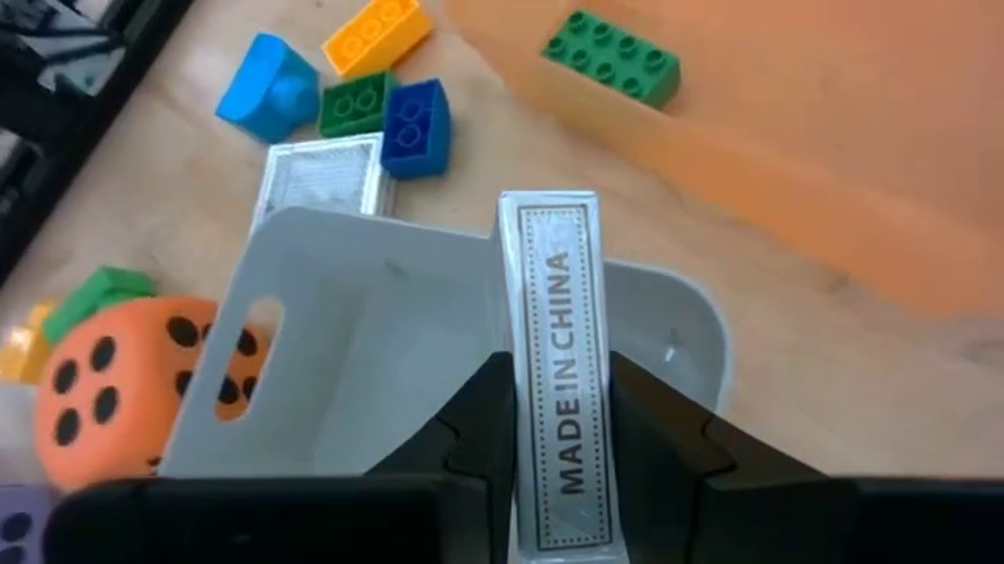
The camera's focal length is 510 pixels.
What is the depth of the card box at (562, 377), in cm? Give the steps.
True size ≈ 1.7 cm
Endpoints: (514, 380), (608, 375)
Size in pixels = √((608 - 514)² + (380 - 375)²) = 94 px
Distance from the camera = focal length · true size / size in pixels = 510 · 1.7 / 94 = 9.2 cm
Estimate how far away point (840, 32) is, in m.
0.224
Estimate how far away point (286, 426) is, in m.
0.235
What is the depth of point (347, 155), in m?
0.293
